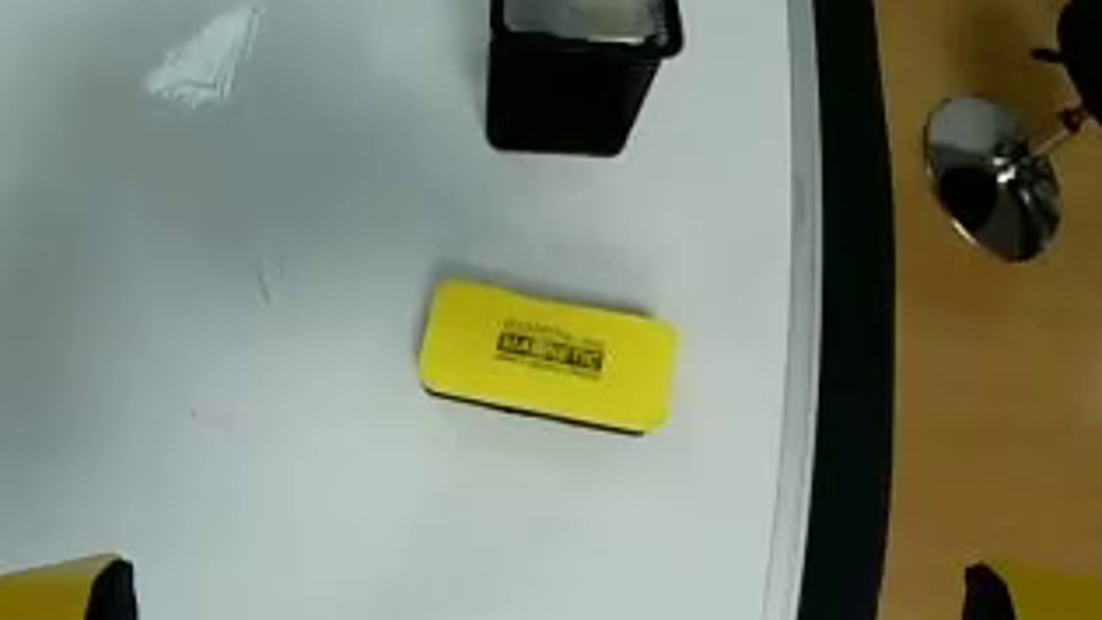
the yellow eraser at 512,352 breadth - 2.0 inches.
